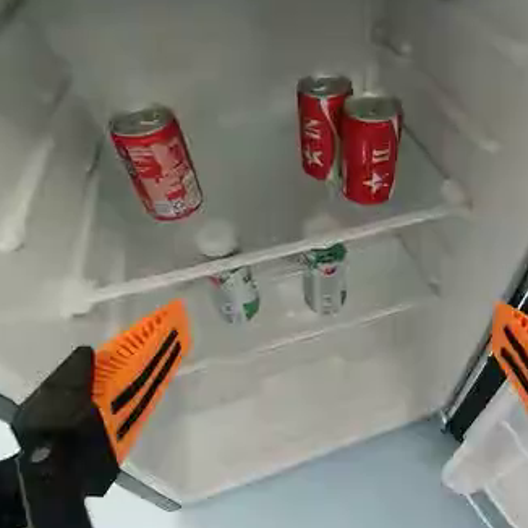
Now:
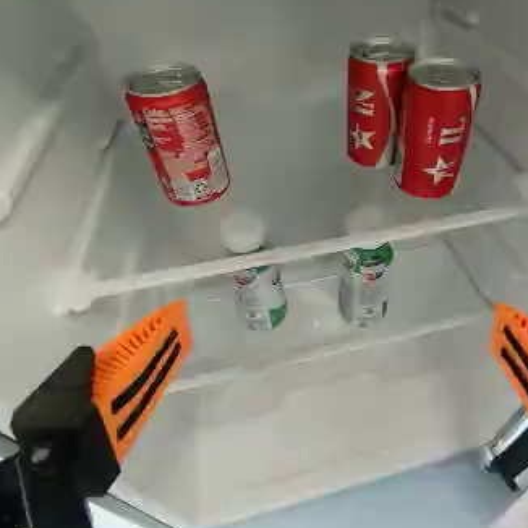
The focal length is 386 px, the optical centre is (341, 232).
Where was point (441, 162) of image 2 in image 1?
[376, 176]
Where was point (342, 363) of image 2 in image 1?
[313, 348]
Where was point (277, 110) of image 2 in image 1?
[242, 128]
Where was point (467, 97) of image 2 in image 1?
[391, 126]
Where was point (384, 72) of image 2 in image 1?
[326, 104]
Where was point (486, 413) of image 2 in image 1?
[439, 383]
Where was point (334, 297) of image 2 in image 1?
[299, 290]
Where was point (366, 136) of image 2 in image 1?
[316, 155]
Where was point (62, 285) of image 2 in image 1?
[65, 293]
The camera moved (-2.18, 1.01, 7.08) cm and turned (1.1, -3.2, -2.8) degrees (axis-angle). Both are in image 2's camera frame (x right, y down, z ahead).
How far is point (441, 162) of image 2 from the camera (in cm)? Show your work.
Match in image 1: (376, 176)
Lens distortion: small
Corrected for the turn = (376, 176) rotated by (-1.1, 3.2, 2.8) degrees = (400, 185)
Shift in x = 400 - 441 = -41 px
Pixels from centre = 400 - 341 = 59 px
Depth = (focal length * move right - pixels from centre * move ahead) / shift = (386 * (-2.18) - 59 * 7.08) / (-41) = (-841.48 - 417.72) / (-41) = -1259.2 / (-41) = 30.7 cm
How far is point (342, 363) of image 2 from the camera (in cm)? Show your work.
Match in image 1: (313, 348)
Lens distortion: small
Corrected for the turn = (313, 348) rotated by (-1.1, 3.2, 2.8) degrees = (329, 355)
Shift in x = 329 - 342 = -13 px
Pixels from centre = 329 - 341 = -12 px
Depth = (focal length * move right - pixels from centre * move ahead) / shift = (386 * (-2.18) - (-12) * 7.08) / (-13) = (-841.48 - (-84.96)) / (-13) = -756.52 / (-13) = 58.2 cm
